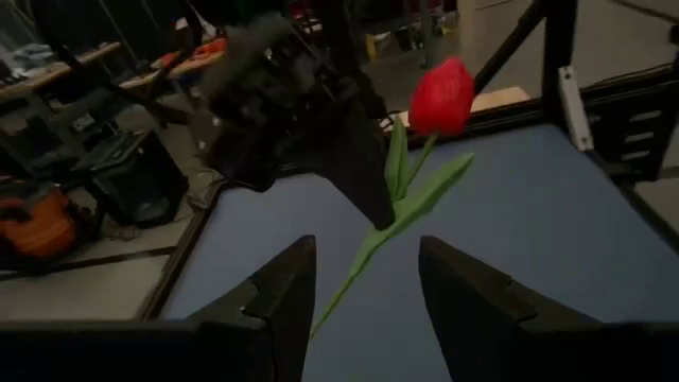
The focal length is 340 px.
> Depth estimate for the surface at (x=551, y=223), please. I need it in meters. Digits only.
0.476
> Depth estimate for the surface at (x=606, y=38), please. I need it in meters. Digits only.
2.637
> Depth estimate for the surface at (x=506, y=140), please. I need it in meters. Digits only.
0.651
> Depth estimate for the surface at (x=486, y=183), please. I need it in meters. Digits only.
0.576
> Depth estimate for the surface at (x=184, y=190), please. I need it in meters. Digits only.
2.648
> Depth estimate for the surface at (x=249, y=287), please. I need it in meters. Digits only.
0.071
